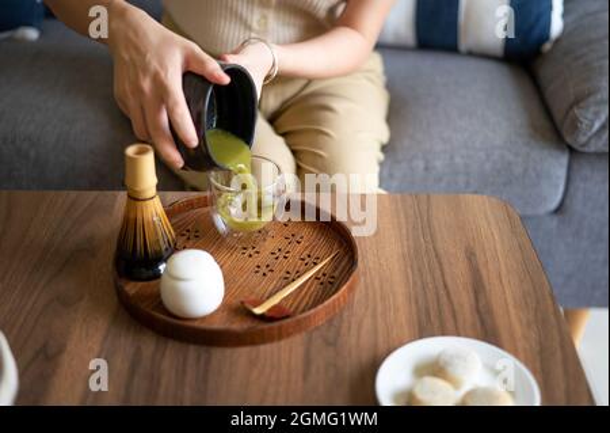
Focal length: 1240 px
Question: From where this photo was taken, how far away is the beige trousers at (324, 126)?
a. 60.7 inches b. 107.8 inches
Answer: a.

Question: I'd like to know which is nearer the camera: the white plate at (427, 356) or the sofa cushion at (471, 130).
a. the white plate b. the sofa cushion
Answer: a.

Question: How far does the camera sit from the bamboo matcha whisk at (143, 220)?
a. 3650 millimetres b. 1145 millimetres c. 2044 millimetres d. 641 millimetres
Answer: b.

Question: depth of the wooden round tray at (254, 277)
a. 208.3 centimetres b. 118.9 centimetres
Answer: b.

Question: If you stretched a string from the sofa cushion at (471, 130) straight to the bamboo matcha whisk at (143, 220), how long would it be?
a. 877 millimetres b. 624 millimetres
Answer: b.

